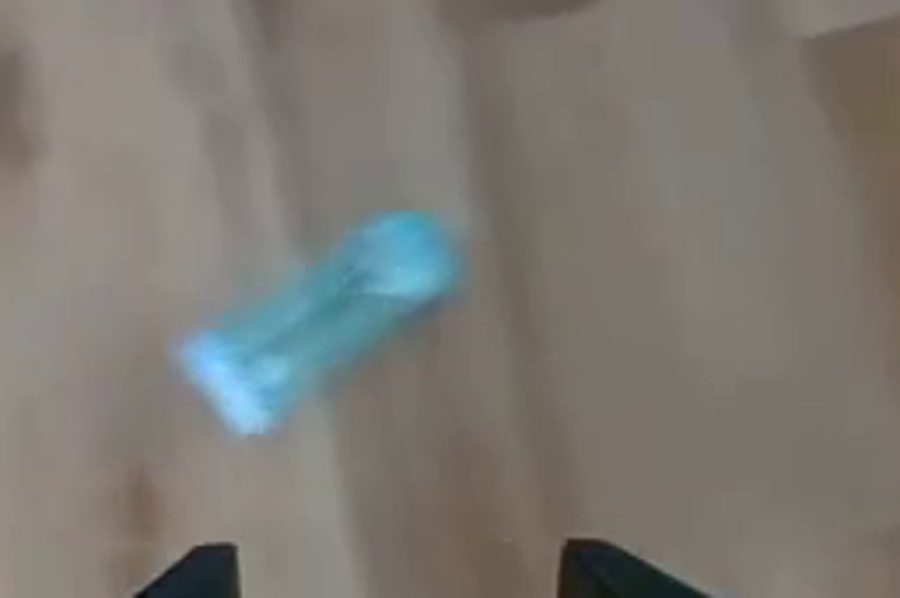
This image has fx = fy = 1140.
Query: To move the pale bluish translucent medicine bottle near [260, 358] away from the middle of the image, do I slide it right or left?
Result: Left
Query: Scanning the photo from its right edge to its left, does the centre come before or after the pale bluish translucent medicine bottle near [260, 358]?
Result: Before
